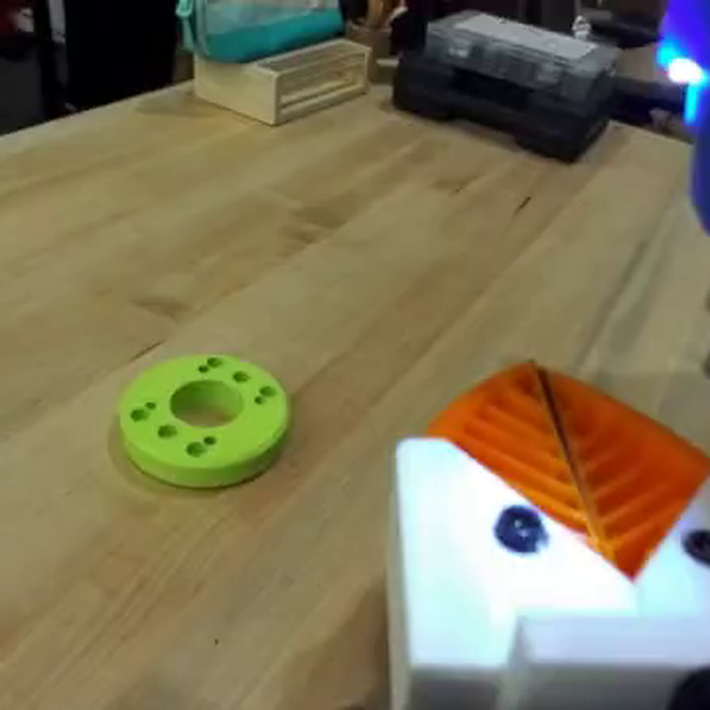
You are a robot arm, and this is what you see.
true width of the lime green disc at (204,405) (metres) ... 0.09
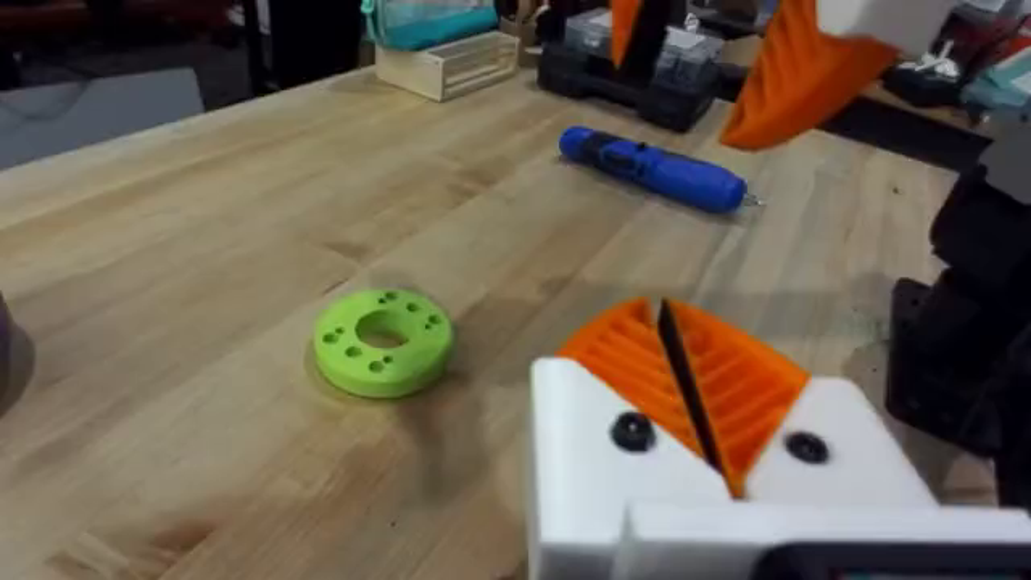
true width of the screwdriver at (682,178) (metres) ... 0.04
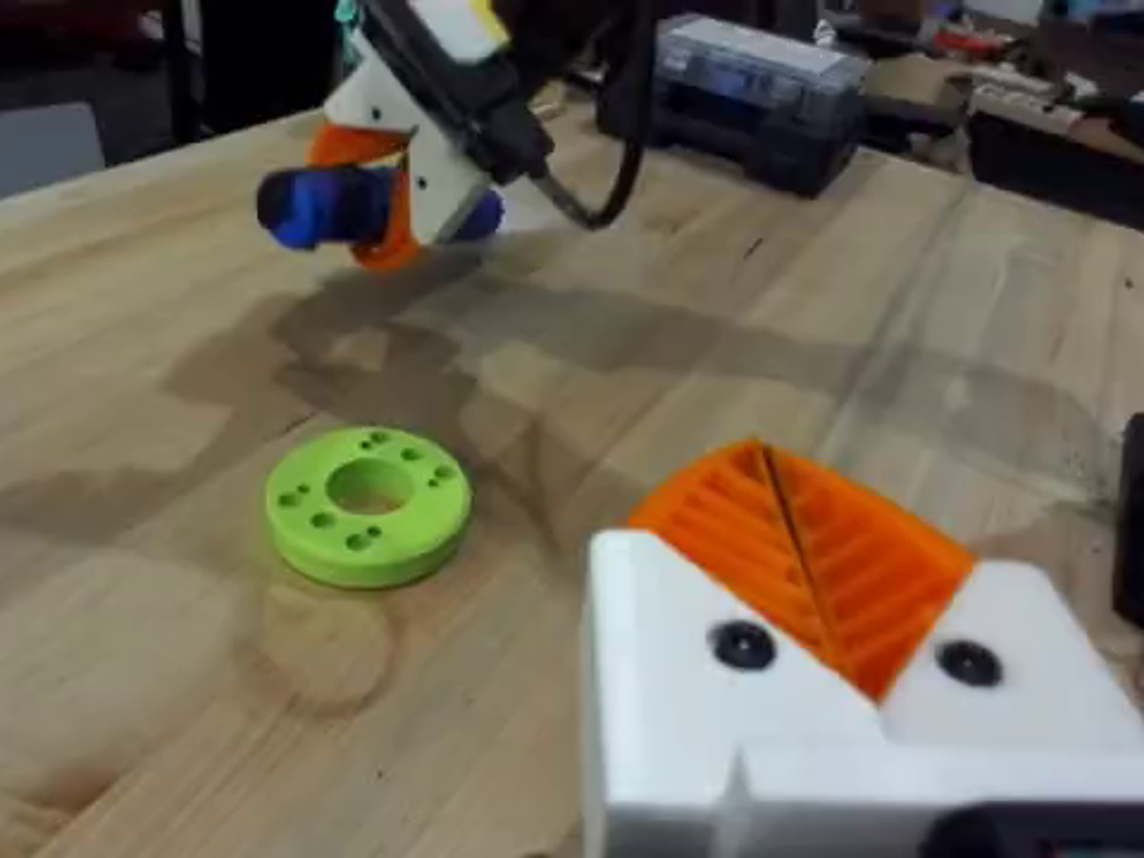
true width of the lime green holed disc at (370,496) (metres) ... 0.09
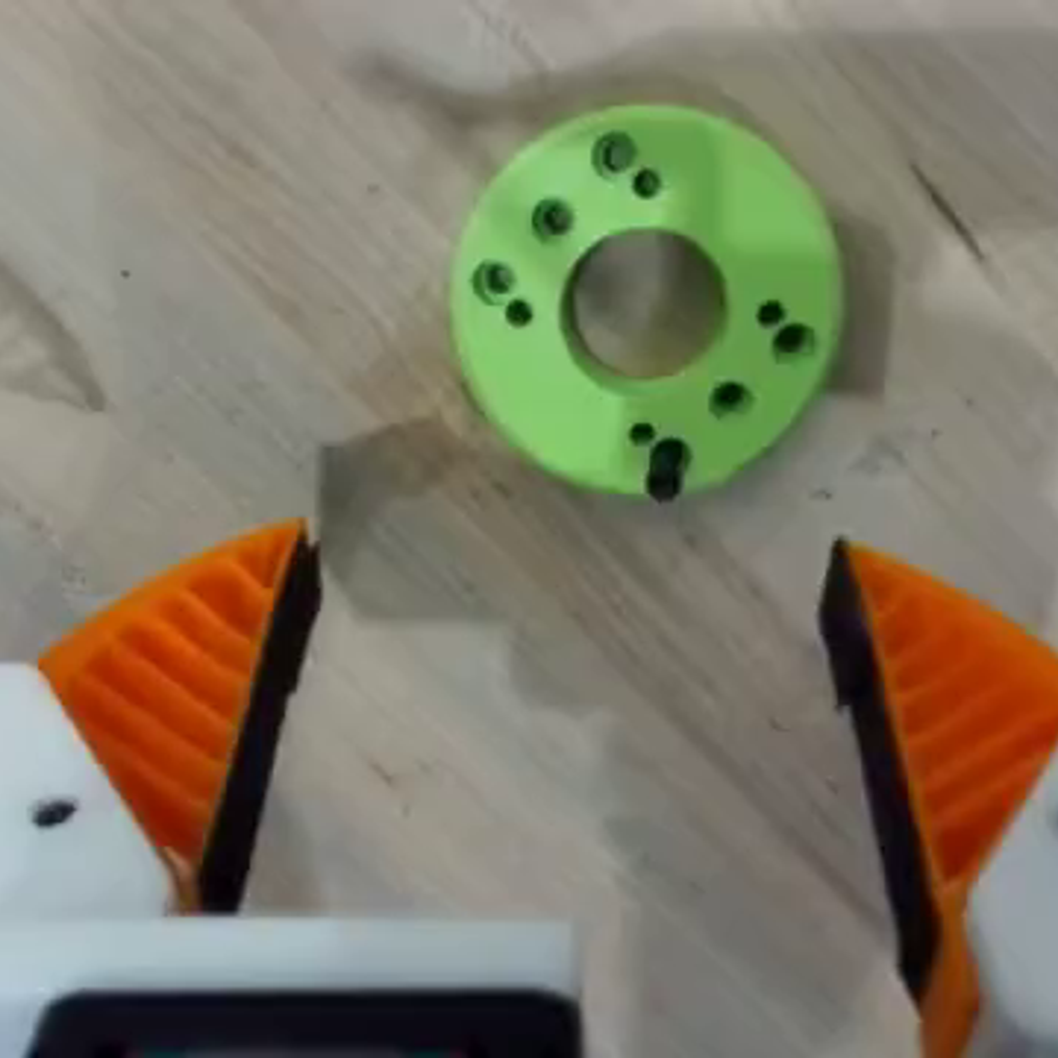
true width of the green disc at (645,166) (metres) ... 0.09
